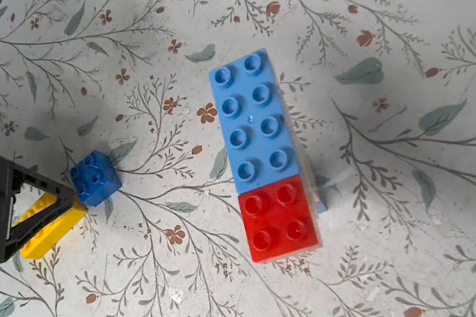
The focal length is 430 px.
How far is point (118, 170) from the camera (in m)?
0.372
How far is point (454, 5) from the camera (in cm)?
29.6
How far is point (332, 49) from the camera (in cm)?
32.2
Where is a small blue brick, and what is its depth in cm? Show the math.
Position in the image: (260, 145)
Opposite edges: (237, 61), (269, 184)
Apparent size = √((269 - 237)² + (184 - 61)²) = 127 px
Physical size ≈ 6.2 cm
Depth = focal length · physical size / apparent size = 430 · 6.2 / 127 = 21.0 cm
